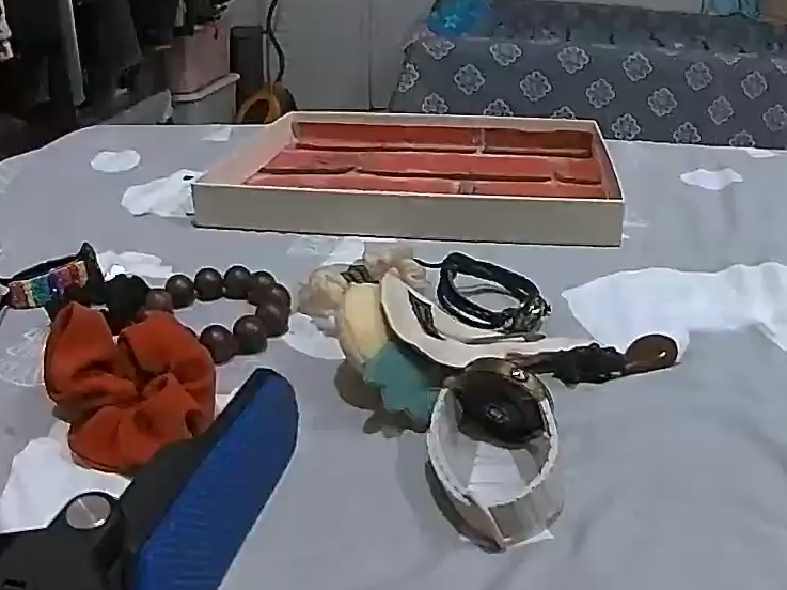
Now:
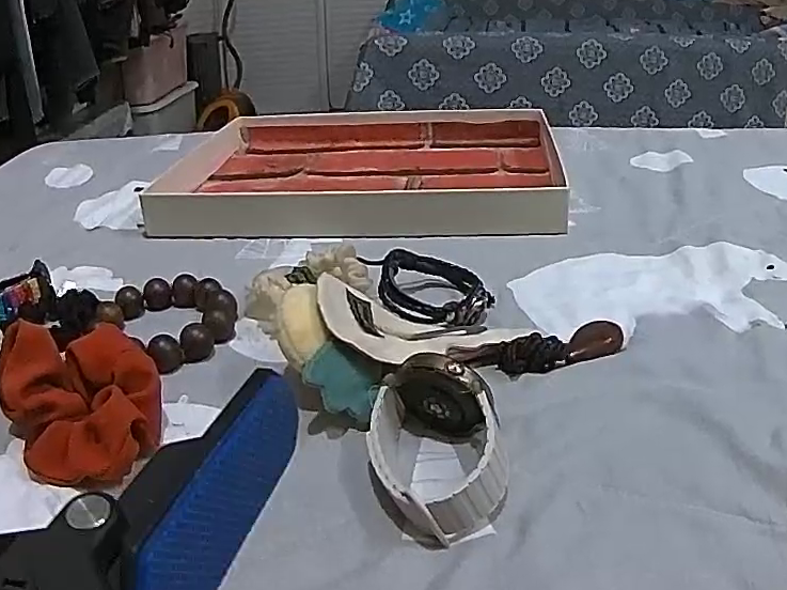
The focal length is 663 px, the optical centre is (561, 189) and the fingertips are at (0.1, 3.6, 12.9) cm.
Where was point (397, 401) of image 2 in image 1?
[456, 404]
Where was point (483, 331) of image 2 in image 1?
[540, 339]
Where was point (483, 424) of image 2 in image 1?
[543, 431]
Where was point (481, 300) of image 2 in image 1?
[537, 308]
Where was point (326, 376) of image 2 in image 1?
[387, 376]
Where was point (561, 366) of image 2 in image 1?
[617, 377]
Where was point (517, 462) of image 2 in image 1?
[575, 469]
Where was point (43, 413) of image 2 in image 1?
[93, 397]
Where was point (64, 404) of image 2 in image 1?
[115, 390]
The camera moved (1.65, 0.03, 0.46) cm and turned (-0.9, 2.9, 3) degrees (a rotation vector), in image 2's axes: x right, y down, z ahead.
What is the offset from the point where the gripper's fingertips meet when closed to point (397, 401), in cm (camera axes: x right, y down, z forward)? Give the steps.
Same point in image 1: (456, 404)
Lens distortion: too large to triangulate
Estimated depth ≈ 27.5 cm
Right of the camera ≈ -7.2 cm
Down from the camera ≈ 9.3 cm
From the fingertips = (right, down, depth) − fingertips = (-7.2, 9.3, 27.5) − (0.1, 3.6, 12.9) = (-7.3, 5.7, 14.6) cm
Would closing now pinch that exact spot? no
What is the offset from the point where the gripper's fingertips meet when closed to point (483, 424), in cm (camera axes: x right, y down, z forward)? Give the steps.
Same point in image 1: (543, 431)
Lens distortion: too large to triangulate
Estimated depth ≈ 26.5 cm
Right of the camera ≈ -3.3 cm
Down from the camera ≈ 9.9 cm
From the fingertips = (right, down, depth) − fingertips = (-3.3, 9.9, 26.5) − (0.1, 3.6, 12.9) = (-3.4, 6.3, 13.6) cm
Would closing now pinch that exact spot? no
